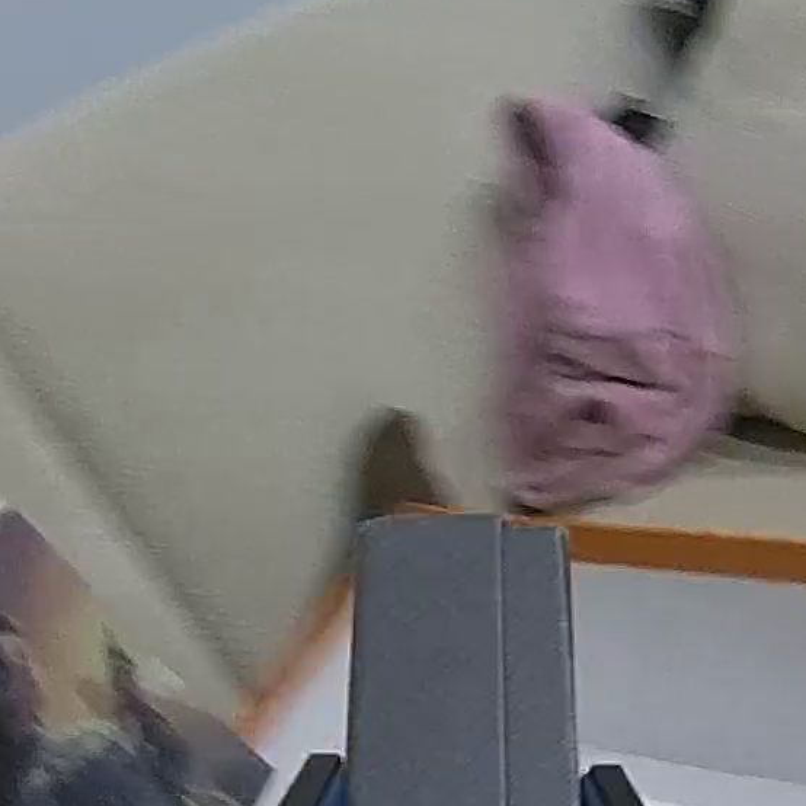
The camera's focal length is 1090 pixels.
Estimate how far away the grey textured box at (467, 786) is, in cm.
12.5
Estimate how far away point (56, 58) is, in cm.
60.7
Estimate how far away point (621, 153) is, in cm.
52.4
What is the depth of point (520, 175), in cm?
58.3
